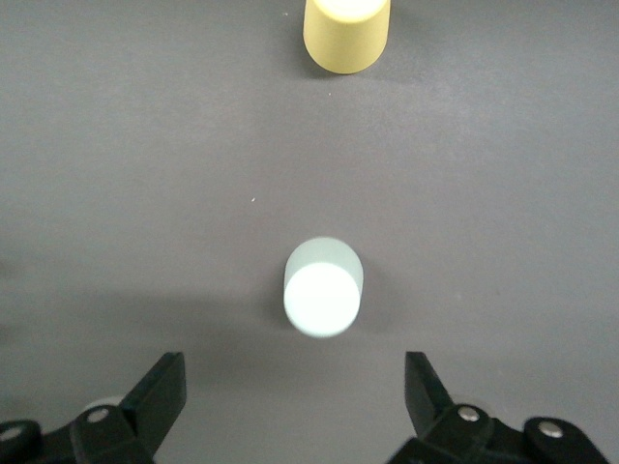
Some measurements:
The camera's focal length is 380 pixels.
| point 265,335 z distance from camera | 0.370 metres |
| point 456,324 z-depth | 0.361 metres |
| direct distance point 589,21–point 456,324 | 0.299 metres |
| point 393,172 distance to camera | 0.350 metres |
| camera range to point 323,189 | 0.355 metres |
